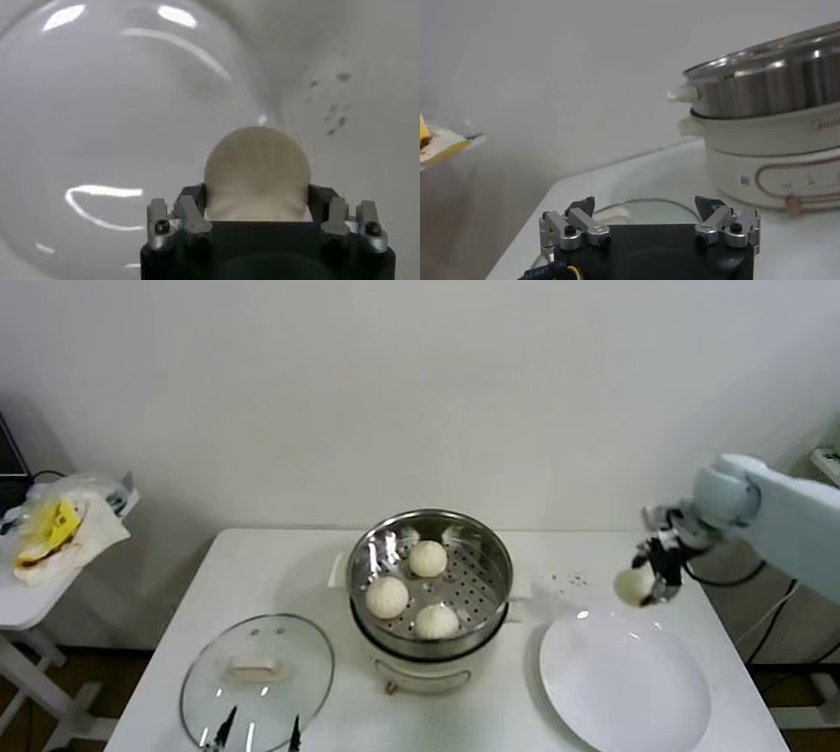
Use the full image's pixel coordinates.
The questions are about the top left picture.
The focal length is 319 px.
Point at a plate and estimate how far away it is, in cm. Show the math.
Location: (101, 110)
Edges: (9, 242), (192, 1)
Apparent size = sqrt((192 - 9)^2 + (242 - 1)^2) = 303 px
Physical size: about 31.7 cm
Distance = focal length * physical size / apparent size = 319 * 31.7 / 303 = 33.4 cm
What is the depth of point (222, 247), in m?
0.145
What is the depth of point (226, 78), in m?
0.369
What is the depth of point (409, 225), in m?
0.427
